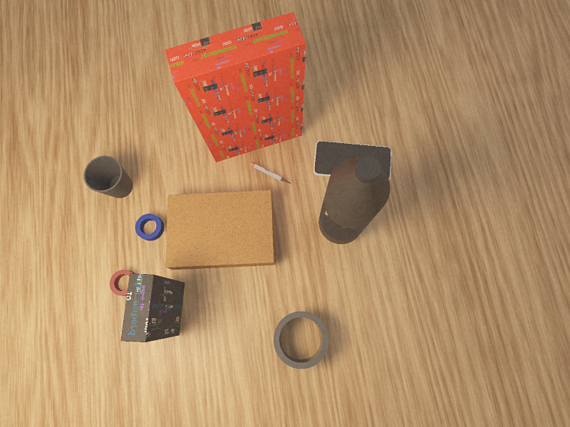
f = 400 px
Prompt: Kindly provide the distance between the surface at (169, 212) and the bottle at (353, 198). [centimeters] Round it. Just the number.
Response: 38

Prompt: Give me the direct distance from the box at (244, 85) to the surface at (281, 80). [centimeters] Round it. Just the number.
Response: 6

Prompt: Which is closer to the camera if you compare the box at (244, 85) and the surface at (176, 327)?
Response: box at (244, 85)

Prompt: What distance is the surface at (124, 291) from the camera at in centimeters? Round it. Just the number.
Response: 75

Prompt: How much is the distance from the surface at (173, 38) to the surface at (76, 232) in centimeters? Round it. Just the number.
Response: 48

Prompt: Please report the distance between the lens and the bottle at (353, 198). [centimeters] Round it. Just the number.
Response: 53

Prompt: Check whether the distance from the camera to the surface at (204, 261) is below 200 cm. (yes/no)
Response: yes

